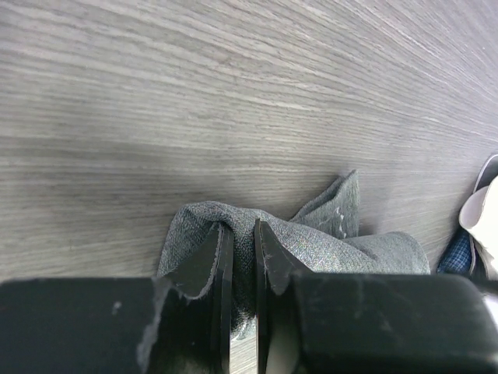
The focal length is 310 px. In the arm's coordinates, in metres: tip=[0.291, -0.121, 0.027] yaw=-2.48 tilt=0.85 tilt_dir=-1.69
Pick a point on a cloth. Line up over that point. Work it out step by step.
Cloth: pixel (320, 235)
Where the gripper would land: (221, 214)
Error right in the picture ≈ 0.059 m
Error up in the picture ≈ -0.022 m
Picture right, in the arm's axes = (cos(yaw), sin(yaw)) = (cos(-2.48), sin(-2.48)) = (-0.789, -0.614)
Picture up, in the arm's axes = (-sin(yaw), cos(yaw)) = (0.614, -0.789)
Move = error right * picture right + error up * picture up = 0.059 * (-0.789, -0.614) + (-0.022) * (0.614, -0.789) = (-0.060, -0.019) m
New position = tip + move = (0.291, -0.121) + (-0.060, -0.019) = (0.231, -0.140) m
Distance to move = sqrt((-0.060)^2 + (-0.019)^2) = 0.063 m
Already lined up (within 0.02 m)? 0.063 >= 0.02, so no
